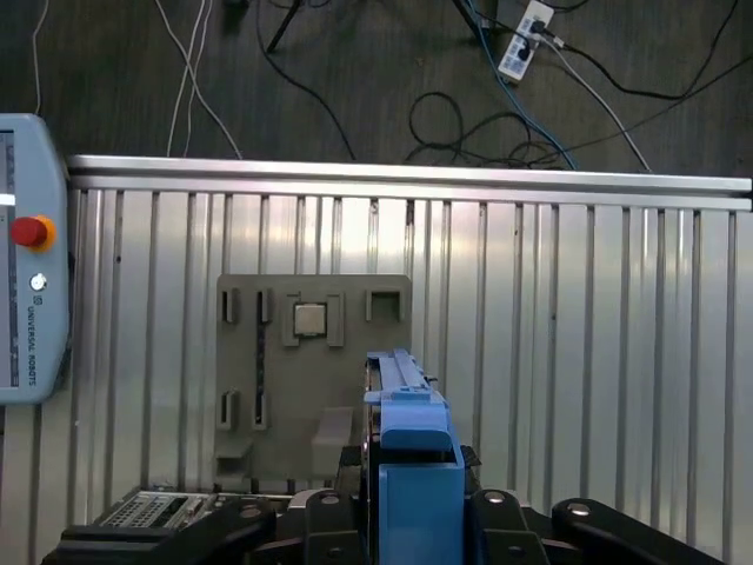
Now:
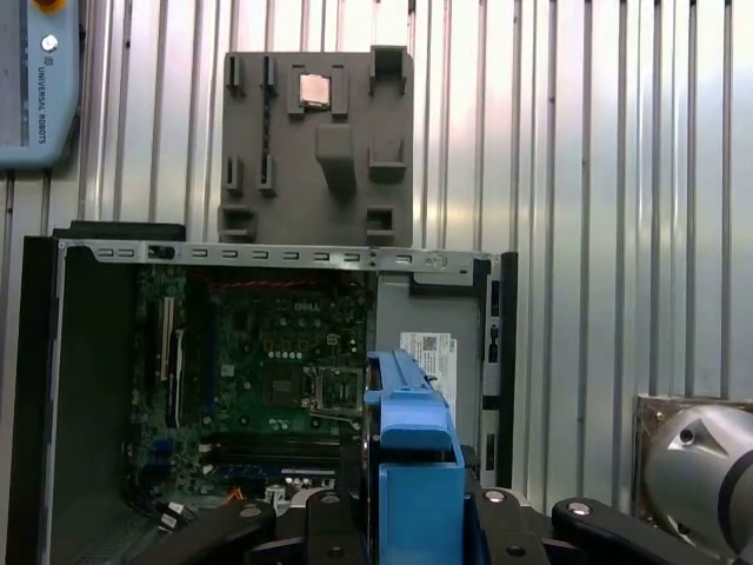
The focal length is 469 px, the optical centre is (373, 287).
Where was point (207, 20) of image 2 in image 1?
[199, 236]
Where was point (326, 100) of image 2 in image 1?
[322, 330]
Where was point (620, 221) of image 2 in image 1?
[623, 445]
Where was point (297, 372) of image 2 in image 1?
out of view
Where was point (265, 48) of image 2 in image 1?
[258, 270]
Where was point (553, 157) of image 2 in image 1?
[555, 379]
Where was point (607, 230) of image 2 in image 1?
[609, 454]
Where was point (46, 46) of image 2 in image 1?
[35, 285]
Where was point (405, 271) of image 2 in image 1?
out of view
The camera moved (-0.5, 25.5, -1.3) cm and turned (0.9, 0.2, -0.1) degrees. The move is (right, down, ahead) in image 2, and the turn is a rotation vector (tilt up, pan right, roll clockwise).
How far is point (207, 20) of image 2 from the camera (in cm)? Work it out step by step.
Match in image 1: (199, 236)
Lens distortion: small
With the camera's turn undone = (199, 236) rotated by (-0.9, -0.2, 0.1) degrees = (197, 243)
Disparity in y = 243 - 20 = 223 px
Pixels from centre = 243 - 287 = -44 px
Depth = (focal length * move down - pixels from centre * move ahead) / disparity = (469 * 25.5 - (-44) * (-1.3)) / 223 = (11959.5 - 57.2) / 223 = 11902.3 / 223 = 53.4 cm
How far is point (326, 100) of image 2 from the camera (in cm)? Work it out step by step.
Match in image 1: (322, 330)
Lens distortion: small
With the camera's turn undone = (322, 330) rotated by (-0.9, -0.2, 0.1) degrees = (320, 337)
Disparity in y = 337 - 100 = 237 px
Pixels from centre = 337 - 287 = 50 px
Depth = (focal length * move down - pixels from centre * move ahead) / disparity = (469 * 25.5 - 50 * (-1.3)) / 237 = (11959.5 - (-65)) / 237 = 12024.5 / 237 = 50.7 cm
